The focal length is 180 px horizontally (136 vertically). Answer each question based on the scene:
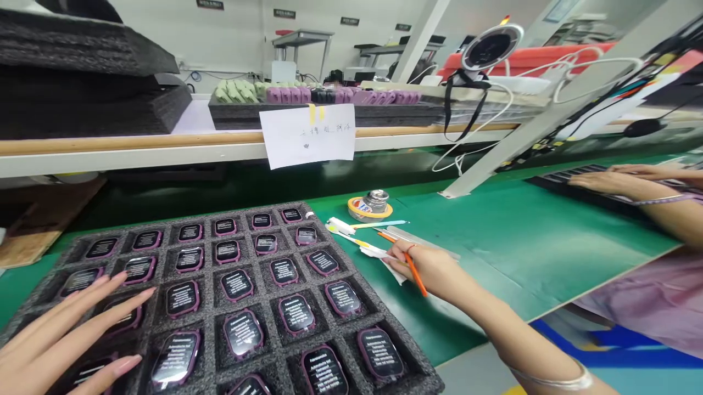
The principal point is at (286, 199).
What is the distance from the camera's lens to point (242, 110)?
22.0 cm

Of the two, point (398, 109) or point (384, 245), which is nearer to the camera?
point (398, 109)

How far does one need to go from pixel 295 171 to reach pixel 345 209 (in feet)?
1.19

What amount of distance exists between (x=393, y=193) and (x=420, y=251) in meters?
0.33

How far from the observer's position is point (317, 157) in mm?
281

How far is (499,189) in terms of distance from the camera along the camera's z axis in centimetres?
56.4

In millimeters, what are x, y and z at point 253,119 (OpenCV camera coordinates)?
(-44, -140, 232)

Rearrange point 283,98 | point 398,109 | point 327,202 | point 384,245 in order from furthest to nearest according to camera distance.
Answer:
point 327,202 > point 384,245 > point 398,109 > point 283,98

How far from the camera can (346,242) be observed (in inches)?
14.04

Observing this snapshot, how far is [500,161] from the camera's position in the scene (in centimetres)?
42.7

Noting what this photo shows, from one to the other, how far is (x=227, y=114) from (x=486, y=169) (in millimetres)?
629

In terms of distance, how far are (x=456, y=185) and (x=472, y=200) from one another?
0.08 m

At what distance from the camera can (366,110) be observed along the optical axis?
259 millimetres

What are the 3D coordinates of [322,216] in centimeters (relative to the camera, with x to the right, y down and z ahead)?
(8.7, 5.4, 43.3)

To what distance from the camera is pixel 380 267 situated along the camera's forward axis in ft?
1.05

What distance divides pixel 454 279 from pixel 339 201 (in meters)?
0.32

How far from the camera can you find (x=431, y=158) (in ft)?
3.59

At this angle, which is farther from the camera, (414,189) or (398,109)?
(414,189)

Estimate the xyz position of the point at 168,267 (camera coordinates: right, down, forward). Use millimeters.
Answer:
(-190, 144, 283)

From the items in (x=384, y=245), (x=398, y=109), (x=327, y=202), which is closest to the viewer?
(x=398, y=109)

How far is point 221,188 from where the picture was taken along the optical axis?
2.189ft

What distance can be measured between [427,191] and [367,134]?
433 millimetres

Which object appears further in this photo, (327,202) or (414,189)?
(414,189)
